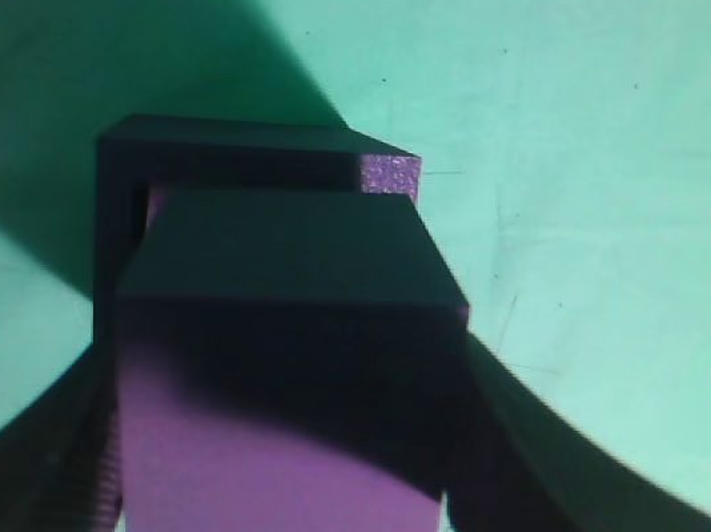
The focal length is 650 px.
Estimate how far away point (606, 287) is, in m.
0.286
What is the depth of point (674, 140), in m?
0.281
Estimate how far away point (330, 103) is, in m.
0.256
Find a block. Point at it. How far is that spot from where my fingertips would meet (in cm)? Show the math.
Where the fingertips would meet: at (281, 329), depth ~ 12.1 cm
Block: at (289, 319), depth ~ 10.3 cm
Forward = object depth - fingertip depth = 10.3 - 12.1 = -1.8 cm
Right of the fingertips ~ 0.1 cm
Down from the fingertips ~ -0.5 cm
Straight-line distance = sqrt(forward**2 + right**2 + down**2) = sqrt((-1.8)**2 + 0.1**2 + (-0.5)**2) = 1.9 cm
